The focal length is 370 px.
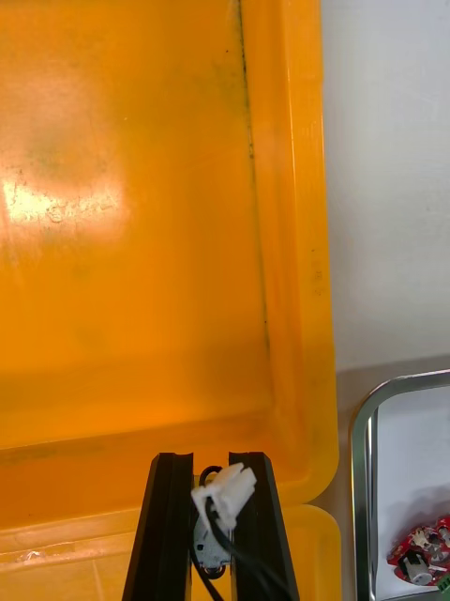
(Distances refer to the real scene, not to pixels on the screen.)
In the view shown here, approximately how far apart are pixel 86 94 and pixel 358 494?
1.013ft

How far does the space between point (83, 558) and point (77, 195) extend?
0.678 feet

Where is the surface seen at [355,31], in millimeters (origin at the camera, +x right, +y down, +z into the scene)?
(82, -152, 213)

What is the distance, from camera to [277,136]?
0.180m

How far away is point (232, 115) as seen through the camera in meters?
0.217

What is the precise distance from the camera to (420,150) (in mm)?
232

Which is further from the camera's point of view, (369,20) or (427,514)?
(427,514)

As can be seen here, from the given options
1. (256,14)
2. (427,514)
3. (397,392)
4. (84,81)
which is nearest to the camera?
(256,14)

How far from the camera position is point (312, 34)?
151 mm

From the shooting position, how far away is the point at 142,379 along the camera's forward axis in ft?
0.819

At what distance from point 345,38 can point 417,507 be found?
344 millimetres

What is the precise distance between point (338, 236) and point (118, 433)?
0.202 m

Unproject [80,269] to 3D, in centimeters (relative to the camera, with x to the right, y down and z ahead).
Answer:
(-8.5, -1.4, 22.9)

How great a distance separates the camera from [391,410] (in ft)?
0.887

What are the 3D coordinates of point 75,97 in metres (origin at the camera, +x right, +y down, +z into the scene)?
(-0.080, -0.110, 0.208)

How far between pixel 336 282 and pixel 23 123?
8.43 inches

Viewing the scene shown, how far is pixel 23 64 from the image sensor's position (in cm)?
20.2

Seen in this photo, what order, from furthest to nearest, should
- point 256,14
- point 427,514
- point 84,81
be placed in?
point 427,514 > point 84,81 > point 256,14

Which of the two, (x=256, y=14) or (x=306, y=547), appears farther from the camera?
(x=306, y=547)

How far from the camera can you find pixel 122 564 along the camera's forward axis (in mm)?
283

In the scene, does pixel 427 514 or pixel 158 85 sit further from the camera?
pixel 427 514

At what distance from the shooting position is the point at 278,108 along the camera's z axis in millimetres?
170

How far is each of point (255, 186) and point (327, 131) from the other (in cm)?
5.6
